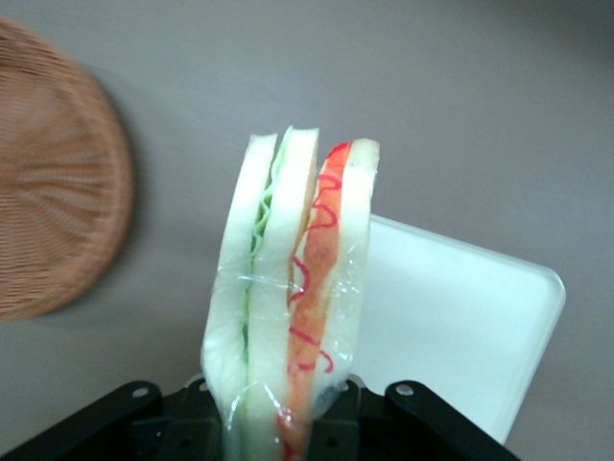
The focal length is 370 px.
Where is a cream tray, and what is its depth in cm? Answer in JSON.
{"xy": [451, 336], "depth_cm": 46.8}
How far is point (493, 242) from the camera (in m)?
0.45
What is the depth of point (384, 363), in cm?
46.9
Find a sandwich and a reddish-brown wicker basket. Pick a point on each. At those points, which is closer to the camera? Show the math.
Sandwich: at (293, 299), depth ≈ 11.0 cm
Reddish-brown wicker basket: at (53, 183), depth ≈ 39.5 cm
Depths: 11.0 < 39.5
Closer to the camera: sandwich
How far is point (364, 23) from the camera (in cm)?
40.4
